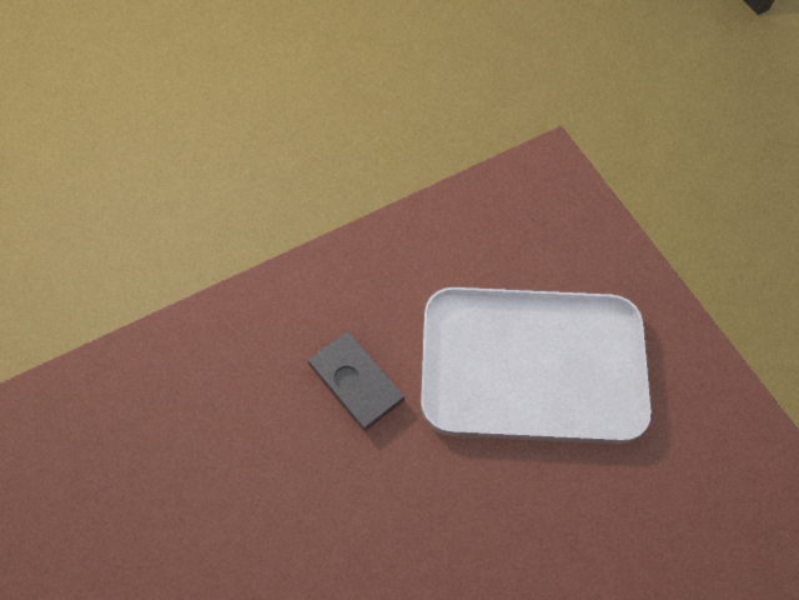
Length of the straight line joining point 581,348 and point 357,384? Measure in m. 0.22
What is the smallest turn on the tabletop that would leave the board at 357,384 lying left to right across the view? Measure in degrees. 50
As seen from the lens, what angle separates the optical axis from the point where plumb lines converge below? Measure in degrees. 26
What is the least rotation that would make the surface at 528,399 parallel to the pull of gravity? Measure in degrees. 90
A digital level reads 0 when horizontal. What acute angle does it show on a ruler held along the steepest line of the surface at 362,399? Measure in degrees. 0
